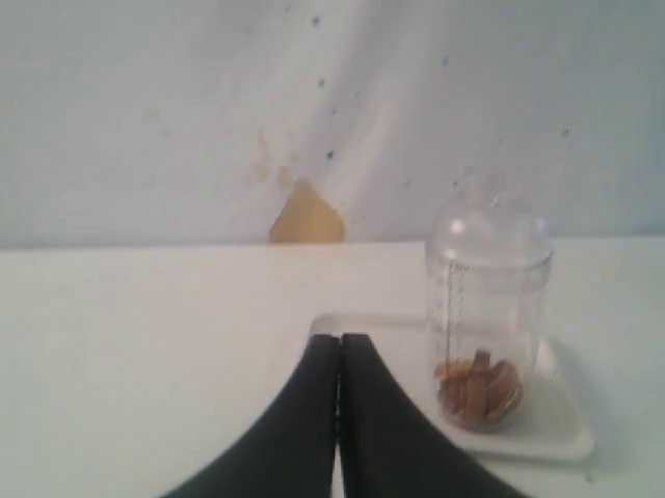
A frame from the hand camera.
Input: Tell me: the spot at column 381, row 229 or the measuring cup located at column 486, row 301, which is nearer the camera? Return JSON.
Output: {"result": "measuring cup located at column 486, row 301"}
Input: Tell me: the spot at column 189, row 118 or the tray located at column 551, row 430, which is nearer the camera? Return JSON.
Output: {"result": "tray located at column 551, row 430"}
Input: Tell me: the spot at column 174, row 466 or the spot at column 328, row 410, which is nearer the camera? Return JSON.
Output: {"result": "spot at column 328, row 410"}
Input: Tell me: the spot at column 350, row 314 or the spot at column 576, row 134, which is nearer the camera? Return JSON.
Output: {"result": "spot at column 350, row 314"}
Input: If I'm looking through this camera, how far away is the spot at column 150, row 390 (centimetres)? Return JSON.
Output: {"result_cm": 46.1}
